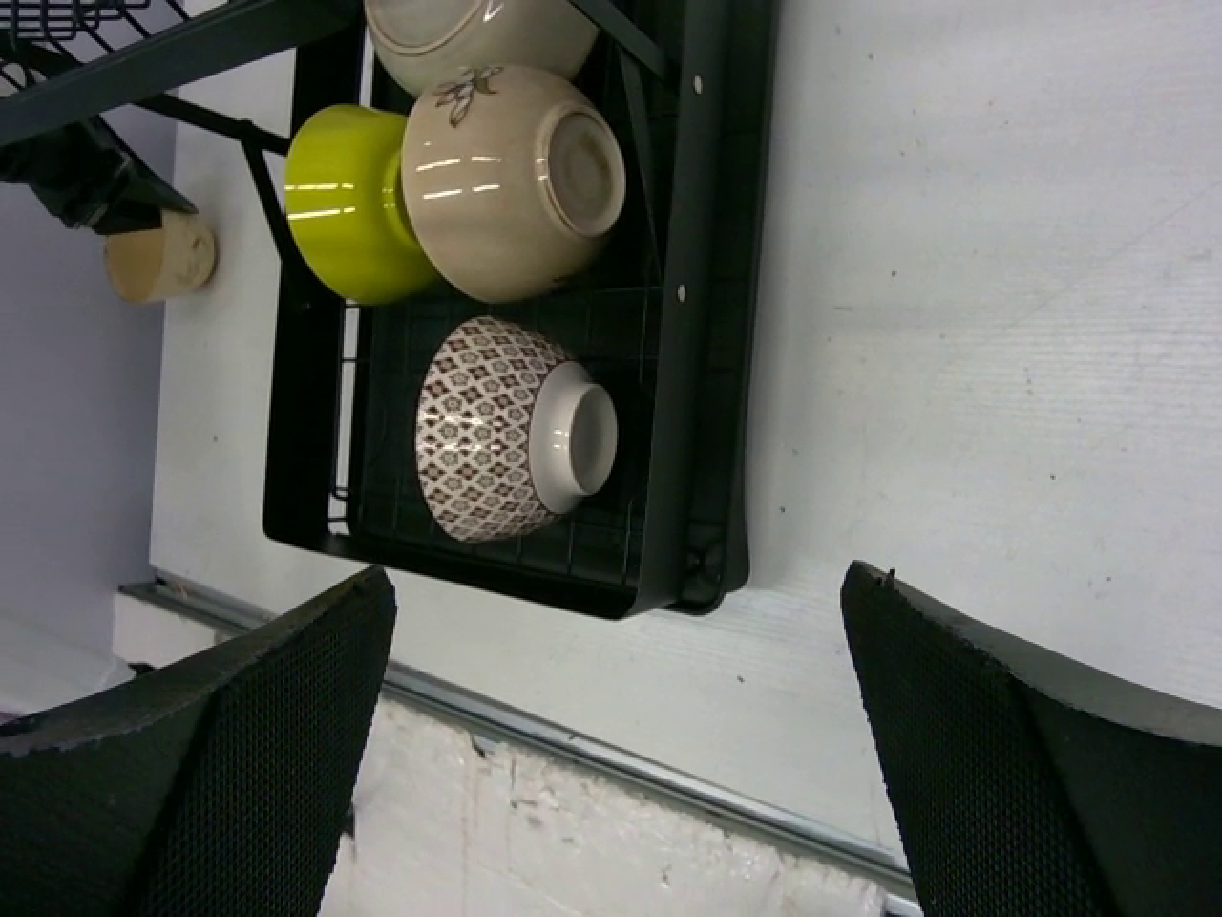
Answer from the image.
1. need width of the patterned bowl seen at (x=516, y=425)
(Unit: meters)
0.096m
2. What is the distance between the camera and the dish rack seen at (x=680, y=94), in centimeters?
31.9cm
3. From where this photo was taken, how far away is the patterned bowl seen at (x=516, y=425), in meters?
0.331m
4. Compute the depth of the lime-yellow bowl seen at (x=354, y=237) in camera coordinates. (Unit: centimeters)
39.2cm
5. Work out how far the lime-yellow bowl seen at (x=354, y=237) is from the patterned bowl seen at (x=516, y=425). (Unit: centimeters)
15.1cm
